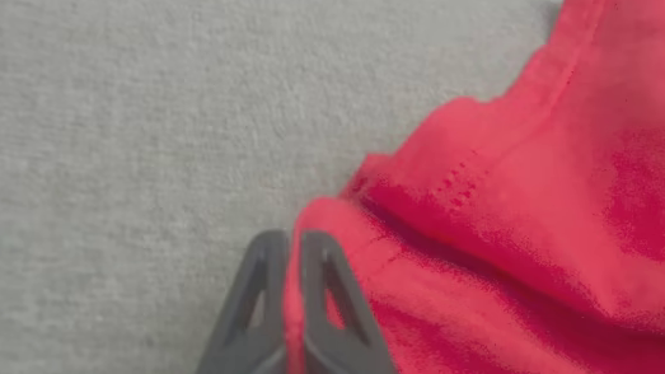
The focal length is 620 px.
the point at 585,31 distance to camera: 9.2 in
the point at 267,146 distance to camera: 6.1 in
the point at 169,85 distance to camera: 6.1 in
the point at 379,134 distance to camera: 6.8 in
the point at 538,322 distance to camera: 5.2 in
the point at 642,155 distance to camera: 6.0 in
